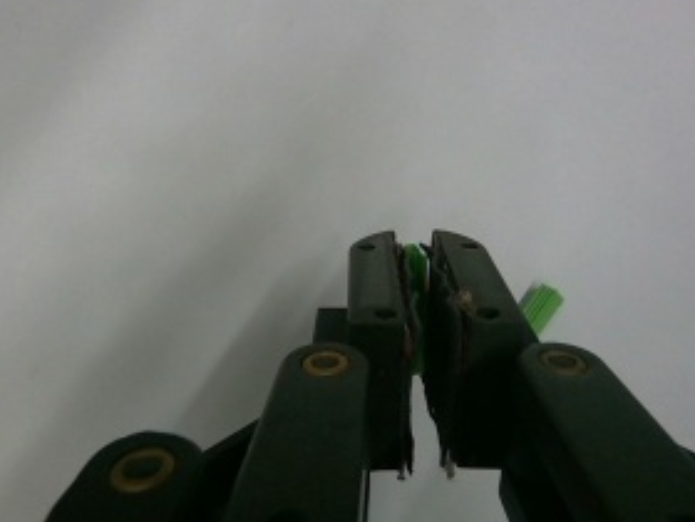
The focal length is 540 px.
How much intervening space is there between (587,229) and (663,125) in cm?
4.1

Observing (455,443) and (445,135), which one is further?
(445,135)

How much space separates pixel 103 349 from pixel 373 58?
0.361 ft

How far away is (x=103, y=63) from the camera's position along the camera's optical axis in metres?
0.157

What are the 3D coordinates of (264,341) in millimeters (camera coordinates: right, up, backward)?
(-22, -21, -141)

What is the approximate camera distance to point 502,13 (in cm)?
16.2

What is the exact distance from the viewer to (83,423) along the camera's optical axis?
0.137m

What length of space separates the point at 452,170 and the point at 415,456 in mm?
78

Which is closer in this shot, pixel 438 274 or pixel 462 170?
pixel 438 274

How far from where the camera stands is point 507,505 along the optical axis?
7.8 cm

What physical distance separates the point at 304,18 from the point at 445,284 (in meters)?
0.107

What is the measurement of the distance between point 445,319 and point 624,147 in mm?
102

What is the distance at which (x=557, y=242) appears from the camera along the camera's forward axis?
0.148 metres

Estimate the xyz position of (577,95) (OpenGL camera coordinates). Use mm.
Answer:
(68, 49, -157)

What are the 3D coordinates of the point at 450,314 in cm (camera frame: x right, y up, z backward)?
(1.6, -0.8, -8.5)

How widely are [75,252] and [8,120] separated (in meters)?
0.044

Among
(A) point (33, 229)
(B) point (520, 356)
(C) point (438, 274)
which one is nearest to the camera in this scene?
(B) point (520, 356)

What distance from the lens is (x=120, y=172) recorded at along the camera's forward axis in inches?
5.91

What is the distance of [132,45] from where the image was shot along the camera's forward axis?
0.518 ft

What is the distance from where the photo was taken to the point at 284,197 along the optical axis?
5.88 inches

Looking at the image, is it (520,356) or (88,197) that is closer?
(520,356)

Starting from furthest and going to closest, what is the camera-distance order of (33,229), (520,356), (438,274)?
1. (33,229)
2. (438,274)
3. (520,356)

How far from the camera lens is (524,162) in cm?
15.3
